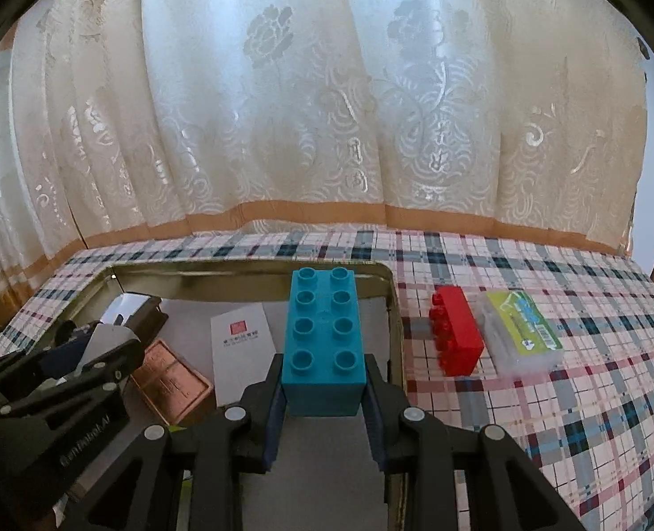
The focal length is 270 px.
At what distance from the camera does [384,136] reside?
28.4 cm

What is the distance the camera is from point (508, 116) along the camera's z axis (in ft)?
0.777

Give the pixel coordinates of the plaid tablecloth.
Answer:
(563,430)

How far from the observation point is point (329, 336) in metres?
0.106

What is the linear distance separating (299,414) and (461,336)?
4.28 inches

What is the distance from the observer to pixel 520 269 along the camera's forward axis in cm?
26.1

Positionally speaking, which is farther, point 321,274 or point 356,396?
point 321,274

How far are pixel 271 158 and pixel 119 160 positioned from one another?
0.257 meters

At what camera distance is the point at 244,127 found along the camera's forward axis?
12.18 inches

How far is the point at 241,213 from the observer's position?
375mm

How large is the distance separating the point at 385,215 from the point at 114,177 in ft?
1.415

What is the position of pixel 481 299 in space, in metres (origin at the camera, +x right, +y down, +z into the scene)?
(0.127, 0.026, 0.198)

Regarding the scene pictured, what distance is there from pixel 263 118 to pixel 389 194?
0.183 meters

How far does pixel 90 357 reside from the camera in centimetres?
11.7

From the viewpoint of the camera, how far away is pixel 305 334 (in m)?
0.104

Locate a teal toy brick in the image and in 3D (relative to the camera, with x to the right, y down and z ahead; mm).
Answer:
(322, 341), at (-2, 30, 105)

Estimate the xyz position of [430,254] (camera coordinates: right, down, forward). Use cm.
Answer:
(11.6, -1.4, 29.1)

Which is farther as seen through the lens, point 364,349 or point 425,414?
point 364,349

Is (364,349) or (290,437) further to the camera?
(364,349)

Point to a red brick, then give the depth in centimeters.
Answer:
(454,337), 15.4 centimeters
